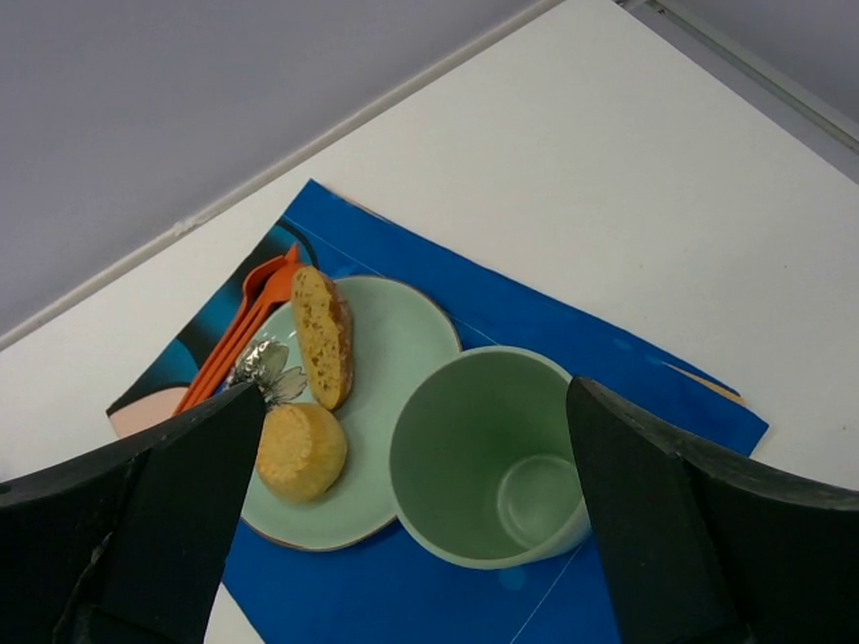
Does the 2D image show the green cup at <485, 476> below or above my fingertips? Below
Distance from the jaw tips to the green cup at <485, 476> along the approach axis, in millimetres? Roughly 46 mm
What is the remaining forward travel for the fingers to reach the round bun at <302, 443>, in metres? Roughly 0.076 m
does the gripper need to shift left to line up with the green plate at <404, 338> Yes
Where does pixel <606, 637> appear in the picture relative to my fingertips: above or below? Below
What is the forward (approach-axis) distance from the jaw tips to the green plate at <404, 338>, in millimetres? Roughly 158 mm
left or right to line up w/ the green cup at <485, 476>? Right
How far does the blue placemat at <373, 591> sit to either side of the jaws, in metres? Left: 0.030 m
